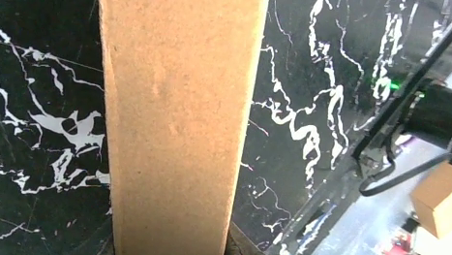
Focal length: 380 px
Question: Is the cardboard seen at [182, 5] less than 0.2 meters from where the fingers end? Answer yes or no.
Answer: Yes.

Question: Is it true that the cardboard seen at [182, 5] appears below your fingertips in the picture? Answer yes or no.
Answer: No.

